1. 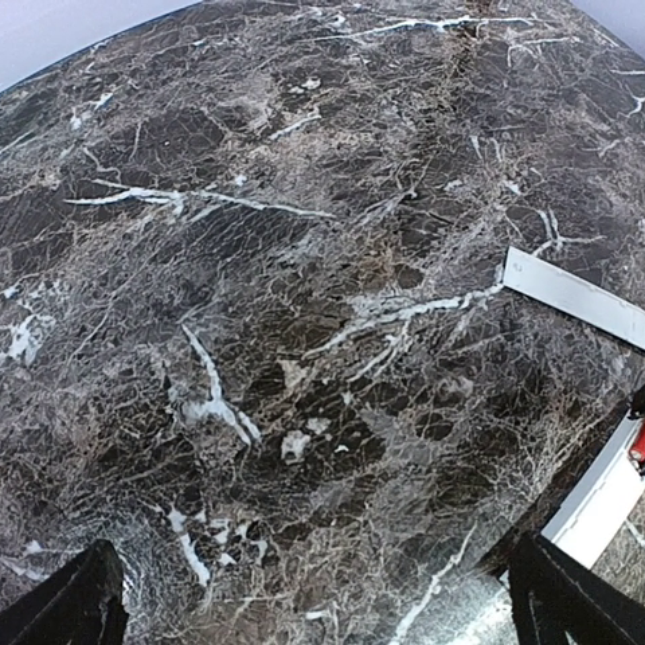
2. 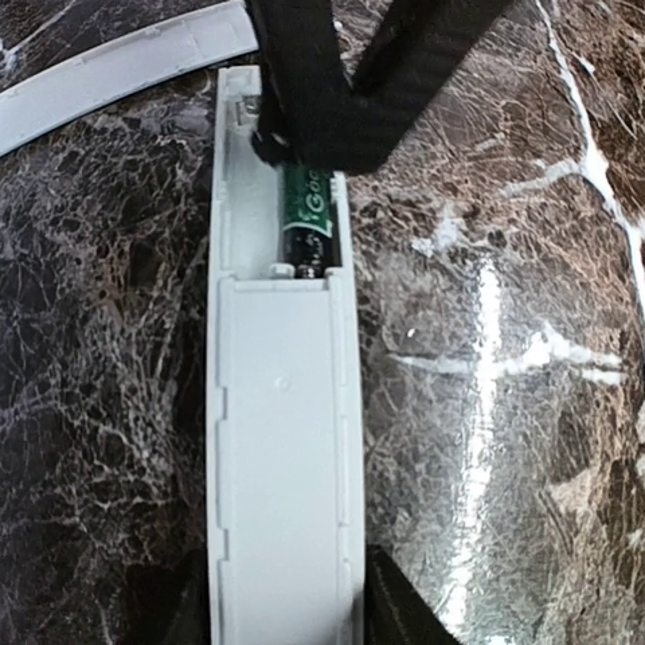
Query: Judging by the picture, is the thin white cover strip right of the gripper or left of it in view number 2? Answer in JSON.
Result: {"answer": "left"}
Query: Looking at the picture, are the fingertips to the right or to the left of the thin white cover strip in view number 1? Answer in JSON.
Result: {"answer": "left"}
